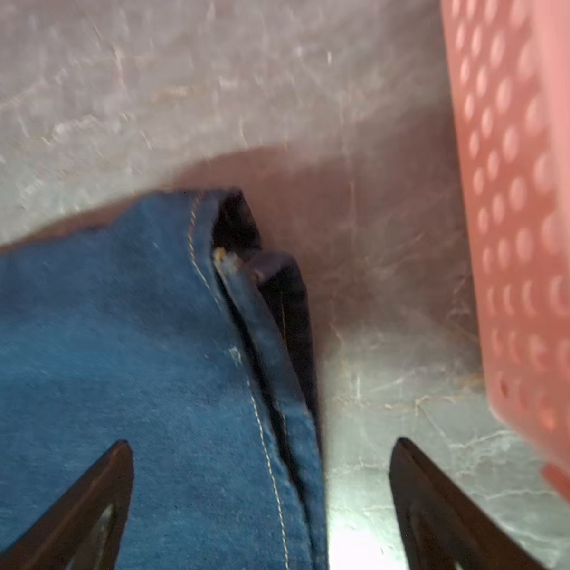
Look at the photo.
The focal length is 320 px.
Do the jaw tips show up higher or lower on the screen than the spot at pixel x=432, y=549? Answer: Higher.
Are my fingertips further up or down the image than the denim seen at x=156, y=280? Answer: Down.
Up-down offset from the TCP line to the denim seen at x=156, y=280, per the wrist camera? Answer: 1.7 cm up.
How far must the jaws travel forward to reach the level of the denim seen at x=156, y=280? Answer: 7.5 cm.
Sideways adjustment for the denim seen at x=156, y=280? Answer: 4.6 cm to the left.
